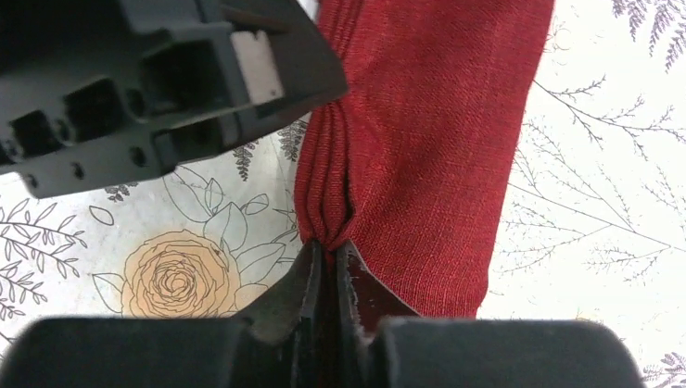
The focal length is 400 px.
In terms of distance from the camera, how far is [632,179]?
197 millimetres

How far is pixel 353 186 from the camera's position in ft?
0.490

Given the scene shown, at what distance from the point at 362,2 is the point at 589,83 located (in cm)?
11.5

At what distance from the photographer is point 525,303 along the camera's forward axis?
0.597 feet

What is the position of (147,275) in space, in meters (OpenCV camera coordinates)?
(-0.069, 0.029, 0.139)

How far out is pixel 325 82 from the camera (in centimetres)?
12.3

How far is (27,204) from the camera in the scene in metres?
0.128

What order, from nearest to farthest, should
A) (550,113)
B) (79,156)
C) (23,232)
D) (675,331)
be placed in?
(79,156), (23,232), (550,113), (675,331)

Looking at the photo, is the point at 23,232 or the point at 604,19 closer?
the point at 23,232

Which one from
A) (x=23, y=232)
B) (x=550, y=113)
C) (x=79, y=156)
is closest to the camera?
(x=79, y=156)

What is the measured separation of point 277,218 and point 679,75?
0.209 m

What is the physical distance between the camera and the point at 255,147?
0.147m

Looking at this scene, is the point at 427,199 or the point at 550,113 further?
the point at 550,113

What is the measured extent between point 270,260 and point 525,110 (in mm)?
120

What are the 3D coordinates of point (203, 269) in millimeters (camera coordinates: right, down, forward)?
(-51, 28, 144)

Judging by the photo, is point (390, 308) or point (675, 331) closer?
point (390, 308)

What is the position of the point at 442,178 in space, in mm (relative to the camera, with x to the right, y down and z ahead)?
(39, -6, 158)

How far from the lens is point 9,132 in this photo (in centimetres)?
6.8

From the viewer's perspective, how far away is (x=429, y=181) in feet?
0.519

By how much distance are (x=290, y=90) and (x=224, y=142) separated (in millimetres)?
43

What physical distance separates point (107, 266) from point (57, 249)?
17 millimetres

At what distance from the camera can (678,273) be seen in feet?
0.678

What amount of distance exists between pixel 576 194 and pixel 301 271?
0.145m
